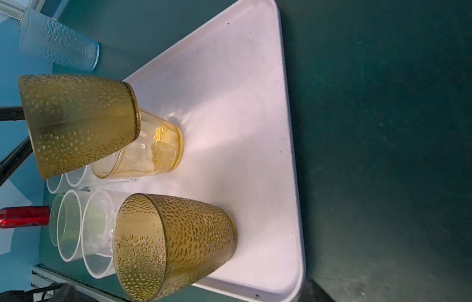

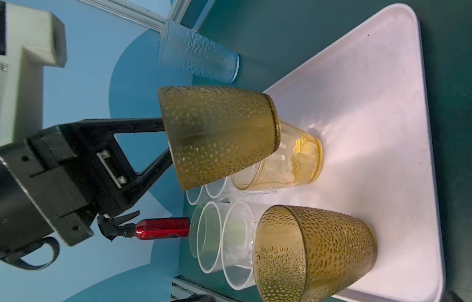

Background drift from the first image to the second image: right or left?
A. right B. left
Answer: A
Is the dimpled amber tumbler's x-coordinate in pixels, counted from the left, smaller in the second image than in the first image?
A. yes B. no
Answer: B
